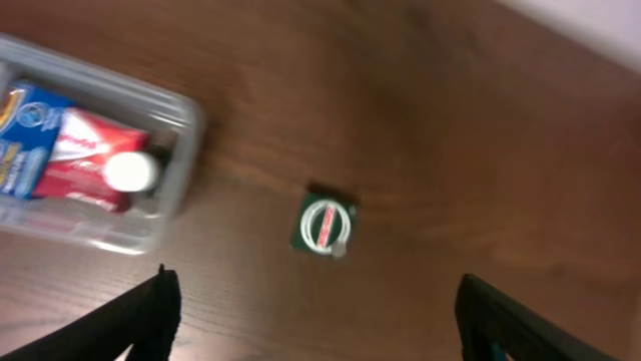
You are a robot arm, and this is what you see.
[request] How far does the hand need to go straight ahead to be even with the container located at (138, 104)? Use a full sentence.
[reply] Looking down the gripper's axis, the fingertips are behind the container located at (138, 104) by 27 centimetres.
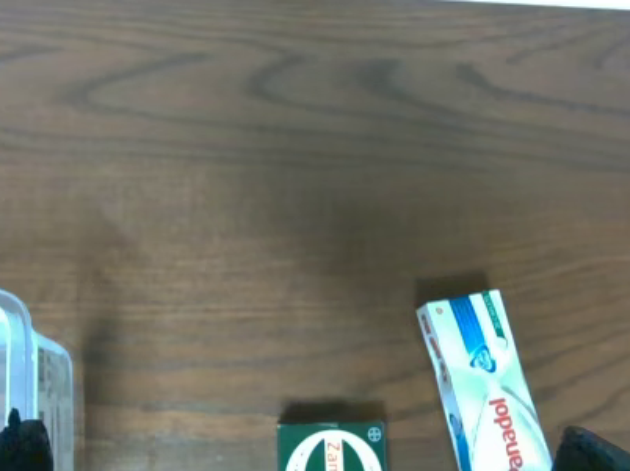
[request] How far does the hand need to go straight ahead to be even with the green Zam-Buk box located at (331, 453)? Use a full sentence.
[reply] Looking down the gripper's axis, the fingertips are behind the green Zam-Buk box located at (331, 453) by 15 centimetres.
